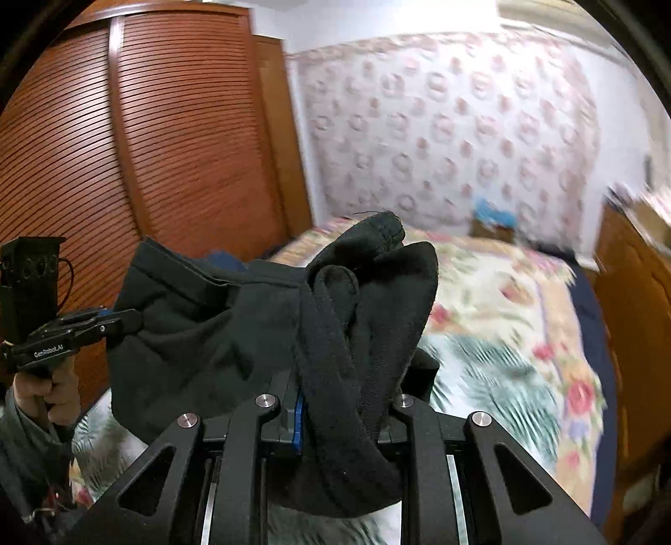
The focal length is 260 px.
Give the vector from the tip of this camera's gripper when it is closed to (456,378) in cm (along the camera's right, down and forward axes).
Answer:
(32.2, 20.0, 46.2)

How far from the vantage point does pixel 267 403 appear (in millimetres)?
77

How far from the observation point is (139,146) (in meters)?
0.639

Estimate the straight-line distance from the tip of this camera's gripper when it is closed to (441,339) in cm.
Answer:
66.2

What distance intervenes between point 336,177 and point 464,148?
3.582ft

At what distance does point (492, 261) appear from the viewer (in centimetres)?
104.1

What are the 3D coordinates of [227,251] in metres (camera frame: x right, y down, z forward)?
(-0.487, -0.165, 1.141)

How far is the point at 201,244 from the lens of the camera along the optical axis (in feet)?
3.322

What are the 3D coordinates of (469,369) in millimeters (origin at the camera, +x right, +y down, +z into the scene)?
(369, 222, 604)

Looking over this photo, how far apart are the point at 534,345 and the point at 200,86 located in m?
1.578

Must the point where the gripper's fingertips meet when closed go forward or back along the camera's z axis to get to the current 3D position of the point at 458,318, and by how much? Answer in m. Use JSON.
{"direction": "forward", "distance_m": 0.660}

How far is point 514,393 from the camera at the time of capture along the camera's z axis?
525 millimetres

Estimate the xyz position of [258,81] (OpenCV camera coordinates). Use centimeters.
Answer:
(-36.4, -102.5, 96.7)

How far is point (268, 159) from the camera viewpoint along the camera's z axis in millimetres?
1206

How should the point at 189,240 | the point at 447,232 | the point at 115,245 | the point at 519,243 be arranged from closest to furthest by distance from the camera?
the point at 115,245 → the point at 189,240 → the point at 519,243 → the point at 447,232

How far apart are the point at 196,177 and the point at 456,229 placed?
1.738 m

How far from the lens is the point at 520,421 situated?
17.97 inches

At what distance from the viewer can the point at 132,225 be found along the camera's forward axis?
0.716m

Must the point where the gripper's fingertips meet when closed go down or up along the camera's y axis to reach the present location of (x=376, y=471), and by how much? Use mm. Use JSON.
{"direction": "down", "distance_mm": 22}

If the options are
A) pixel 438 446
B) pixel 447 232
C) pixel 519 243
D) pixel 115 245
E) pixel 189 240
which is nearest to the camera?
pixel 438 446

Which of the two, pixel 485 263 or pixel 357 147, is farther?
pixel 357 147

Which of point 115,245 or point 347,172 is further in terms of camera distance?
point 347,172

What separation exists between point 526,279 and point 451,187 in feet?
3.302

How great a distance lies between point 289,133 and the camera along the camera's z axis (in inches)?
70.25

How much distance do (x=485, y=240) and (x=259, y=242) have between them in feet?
3.897

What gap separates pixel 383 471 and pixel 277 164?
4.682 ft
